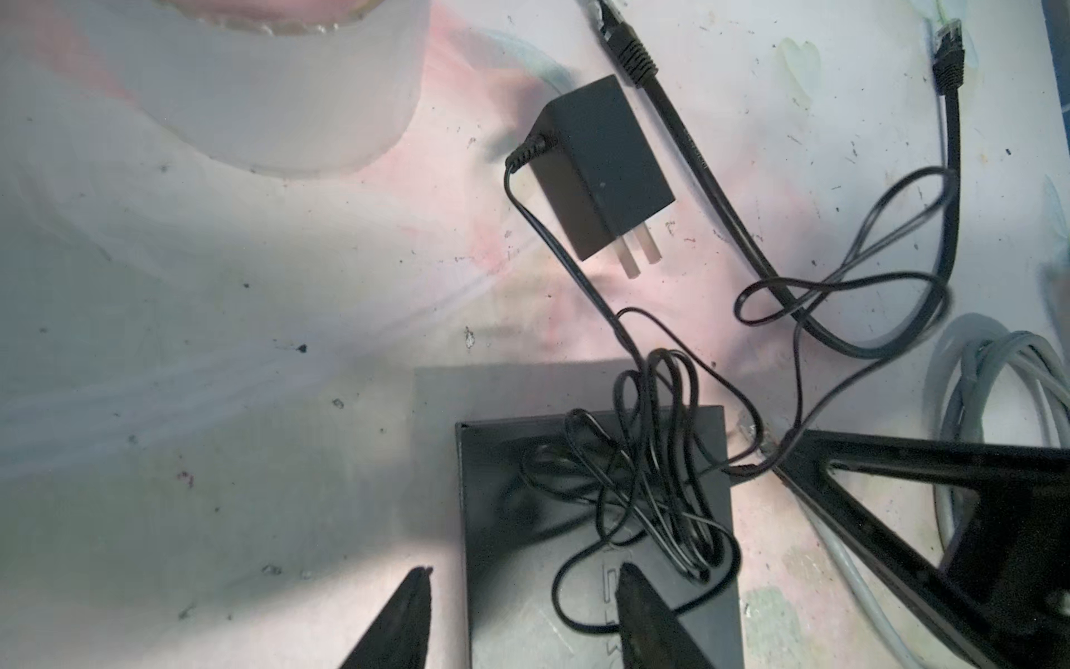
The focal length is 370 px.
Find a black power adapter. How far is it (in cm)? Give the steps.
Pixel: (602, 168)
Endpoints: (551, 206), (654, 156)
Apparent span = √((654 − 551)² + (206 − 156)²) = 114 px
Actual span ≈ 4.1 cm
Distance = focal length × actual span / apparent span = 370 × 4.1 / 114 = 13.3 cm
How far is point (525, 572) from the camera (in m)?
0.110
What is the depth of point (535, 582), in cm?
11.0
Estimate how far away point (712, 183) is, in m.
0.173
